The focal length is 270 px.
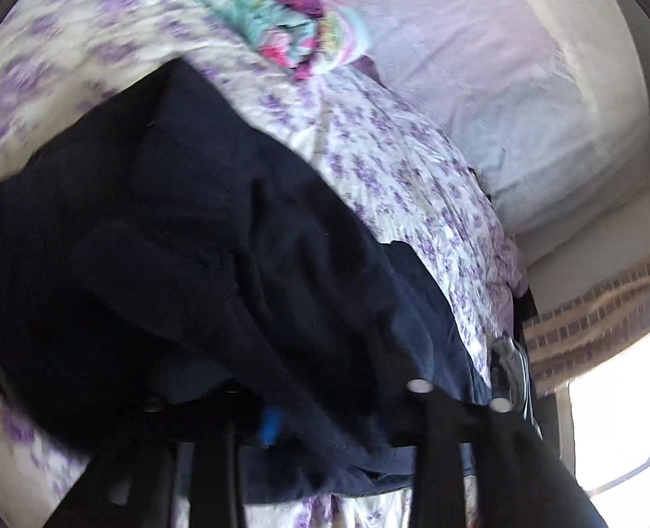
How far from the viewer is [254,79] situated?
0.227m

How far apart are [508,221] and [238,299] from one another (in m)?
0.997

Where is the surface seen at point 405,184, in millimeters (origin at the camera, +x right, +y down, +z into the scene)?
(163, -161, 522)

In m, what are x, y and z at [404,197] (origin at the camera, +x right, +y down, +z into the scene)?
(0.143, -0.121, 0.471)

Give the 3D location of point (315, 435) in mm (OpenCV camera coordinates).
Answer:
(-3, 58, 80)

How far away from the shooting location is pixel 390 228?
35.7 centimetres

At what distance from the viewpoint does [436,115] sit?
2.079 feet

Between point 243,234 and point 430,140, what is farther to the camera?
point 430,140

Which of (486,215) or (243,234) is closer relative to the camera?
(243,234)

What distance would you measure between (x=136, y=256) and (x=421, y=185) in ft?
2.002

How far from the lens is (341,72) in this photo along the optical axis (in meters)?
0.498

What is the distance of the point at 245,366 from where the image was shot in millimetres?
75

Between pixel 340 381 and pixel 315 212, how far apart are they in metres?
0.074

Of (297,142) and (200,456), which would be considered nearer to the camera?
(200,456)

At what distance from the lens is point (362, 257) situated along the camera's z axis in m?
0.119

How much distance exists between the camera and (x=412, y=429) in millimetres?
65

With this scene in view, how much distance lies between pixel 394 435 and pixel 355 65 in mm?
772

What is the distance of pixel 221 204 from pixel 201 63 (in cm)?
19.6

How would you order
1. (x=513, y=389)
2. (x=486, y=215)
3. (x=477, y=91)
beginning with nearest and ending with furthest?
(x=513, y=389) → (x=477, y=91) → (x=486, y=215)

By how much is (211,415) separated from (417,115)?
29.82 inches

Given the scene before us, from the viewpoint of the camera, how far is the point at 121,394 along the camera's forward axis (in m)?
0.066

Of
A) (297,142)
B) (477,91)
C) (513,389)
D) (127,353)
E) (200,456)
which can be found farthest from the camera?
(477,91)

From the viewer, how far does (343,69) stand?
516 mm
